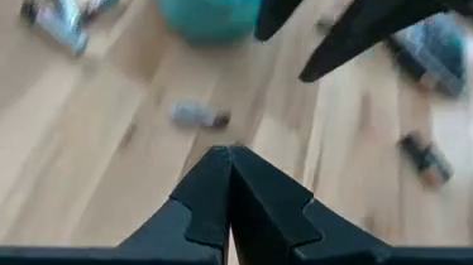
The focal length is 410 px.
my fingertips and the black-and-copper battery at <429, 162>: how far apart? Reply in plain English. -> The black-and-copper battery at <429, 162> is located 0.312m from the end effector's fingertips.
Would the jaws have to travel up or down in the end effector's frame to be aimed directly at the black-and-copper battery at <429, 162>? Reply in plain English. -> In the tool frame, pointing straight at the black-and-copper battery at <429, 162> requires the gripper to move down.
